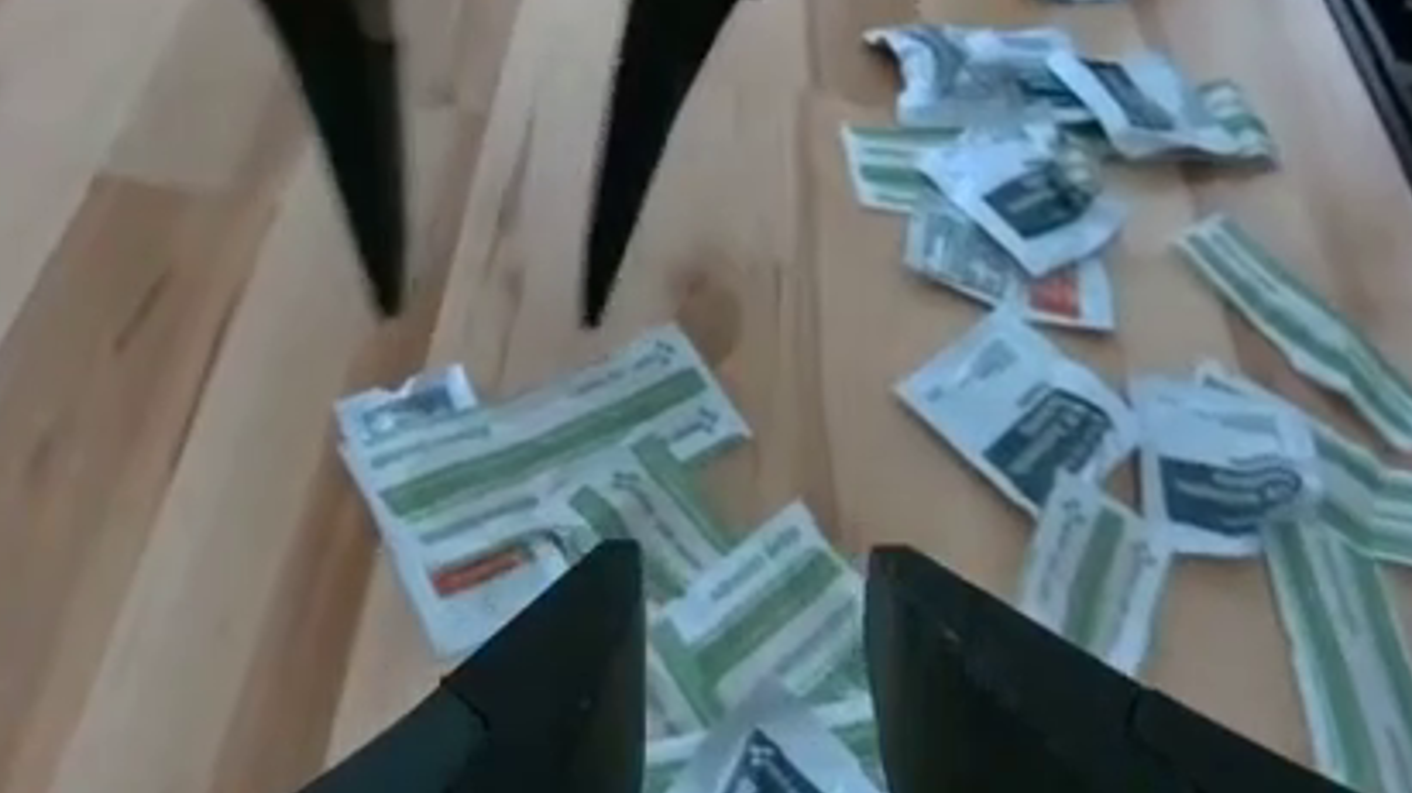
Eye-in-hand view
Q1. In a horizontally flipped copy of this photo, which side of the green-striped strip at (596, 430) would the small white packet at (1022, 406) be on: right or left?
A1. left

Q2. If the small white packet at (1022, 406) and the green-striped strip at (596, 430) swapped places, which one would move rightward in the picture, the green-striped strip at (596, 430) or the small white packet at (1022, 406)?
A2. the green-striped strip

